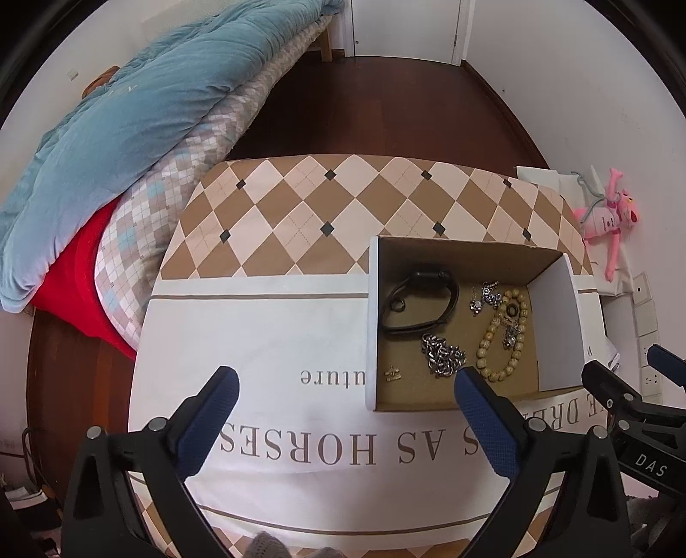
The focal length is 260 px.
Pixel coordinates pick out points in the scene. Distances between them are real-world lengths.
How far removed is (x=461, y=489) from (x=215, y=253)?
1.153 ft

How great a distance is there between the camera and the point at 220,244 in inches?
10.90

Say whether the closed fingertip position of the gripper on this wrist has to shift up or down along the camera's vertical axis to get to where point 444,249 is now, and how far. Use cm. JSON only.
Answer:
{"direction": "up", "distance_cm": 6.7}

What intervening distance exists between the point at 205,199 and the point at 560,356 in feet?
1.455

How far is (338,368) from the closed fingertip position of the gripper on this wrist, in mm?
96

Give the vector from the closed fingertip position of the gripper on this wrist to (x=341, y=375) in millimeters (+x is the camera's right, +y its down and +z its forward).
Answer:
(-2, 37, 88)

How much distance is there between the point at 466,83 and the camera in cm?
125.6

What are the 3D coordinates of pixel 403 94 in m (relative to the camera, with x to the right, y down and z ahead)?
(0.333, -1.108, 1.150)

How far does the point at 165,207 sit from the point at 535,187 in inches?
21.64

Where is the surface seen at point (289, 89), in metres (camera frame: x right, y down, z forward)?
(-0.336, -1.235, 1.235)

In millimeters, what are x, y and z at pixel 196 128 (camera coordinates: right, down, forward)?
(-282, -310, 370)

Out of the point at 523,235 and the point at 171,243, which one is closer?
the point at 523,235

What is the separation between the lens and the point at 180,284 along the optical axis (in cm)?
26.0

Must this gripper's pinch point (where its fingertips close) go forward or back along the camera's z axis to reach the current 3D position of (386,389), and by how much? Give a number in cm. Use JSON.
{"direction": "forward", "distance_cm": 7.9}

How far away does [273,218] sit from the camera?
0.284 meters

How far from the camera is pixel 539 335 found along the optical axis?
0.679 ft

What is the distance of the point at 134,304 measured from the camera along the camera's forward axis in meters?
0.268

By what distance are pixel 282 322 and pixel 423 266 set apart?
135mm

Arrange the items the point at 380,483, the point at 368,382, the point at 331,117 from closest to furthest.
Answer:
the point at 368,382, the point at 380,483, the point at 331,117

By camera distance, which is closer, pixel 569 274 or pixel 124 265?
pixel 569 274

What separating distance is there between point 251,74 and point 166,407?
64.6 cm

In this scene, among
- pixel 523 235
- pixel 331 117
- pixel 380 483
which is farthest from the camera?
pixel 331 117

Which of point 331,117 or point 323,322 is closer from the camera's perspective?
point 323,322

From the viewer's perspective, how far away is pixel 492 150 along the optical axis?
954 millimetres

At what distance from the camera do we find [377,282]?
0.171 metres

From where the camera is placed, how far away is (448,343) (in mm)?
220

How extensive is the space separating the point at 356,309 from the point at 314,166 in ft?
0.654
